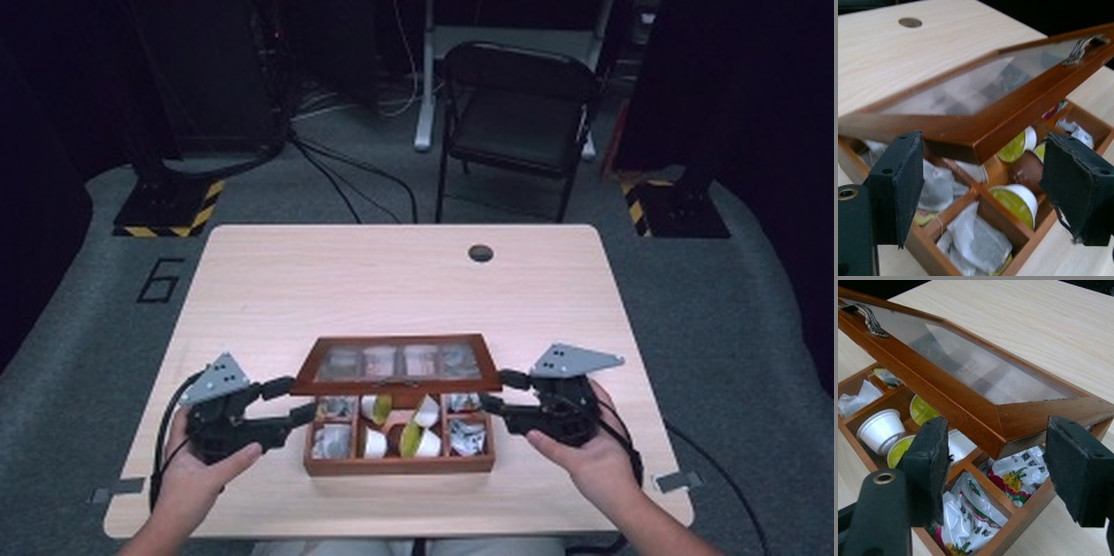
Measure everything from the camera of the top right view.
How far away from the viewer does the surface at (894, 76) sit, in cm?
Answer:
38.0
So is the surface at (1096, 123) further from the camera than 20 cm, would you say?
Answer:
yep
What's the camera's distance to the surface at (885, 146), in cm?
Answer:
22.9
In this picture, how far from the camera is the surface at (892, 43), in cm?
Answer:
44.7
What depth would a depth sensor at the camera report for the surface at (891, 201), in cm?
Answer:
7.1
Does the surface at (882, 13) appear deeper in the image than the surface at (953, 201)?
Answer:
yep
